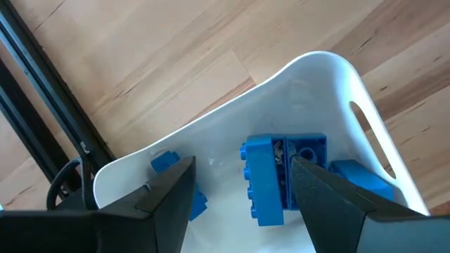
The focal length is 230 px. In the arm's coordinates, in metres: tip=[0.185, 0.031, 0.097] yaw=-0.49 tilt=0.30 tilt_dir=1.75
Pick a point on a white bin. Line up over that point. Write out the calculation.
White bin: at (299, 104)
Where the gripper would land: (255, 147)
Offset right in the image: about 0.035 m
Offset up in the image: about 0.030 m
Image right, in the arm's axes = (cos(yaw), sin(yaw)) = (cos(-0.49), sin(-0.49)) = (0.882, -0.471)
Image up, in the arm's axes = (-sin(yaw), cos(yaw)) = (0.471, 0.882)
Move = offset right * image right + offset up * image up = 0.035 * (0.882, -0.471) + 0.030 * (0.471, 0.882) = (0.045, 0.010) m
Goal = tip + move = (0.185, 0.031) + (0.045, 0.010) = (0.230, 0.041) m
Distance to move = sqrt(0.045^2 + 0.010^2) = 0.046 m
Lined up before moving (within 0.02 m)? 0.046 >= 0.02, so no
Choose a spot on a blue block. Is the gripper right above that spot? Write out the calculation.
Blue block: at (347, 168)
Where the gripper would land: (255, 147)
Offset right in the image: about 0.071 m
Offset up in the image: about -0.020 m
Image right, in the arm's axes = (cos(yaw), sin(yaw)) = (cos(-0.49), sin(-0.49)) = (0.882, -0.471)
Image up, in the arm's axes = (-sin(yaw), cos(yaw)) = (0.471, 0.882)
Move = offset right * image right + offset up * image up = 0.071 * (0.882, -0.471) + (-0.020) * (0.471, 0.882) = (0.053, -0.051) m
Goal = tip + move = (0.185, 0.031) + (0.053, -0.051) = (0.238, -0.020) m
Distance to move = sqrt(0.053^2 + (-0.051)^2) = 0.074 m
Lined up (within 0.02 m)? 0.074 >= 0.02, so no
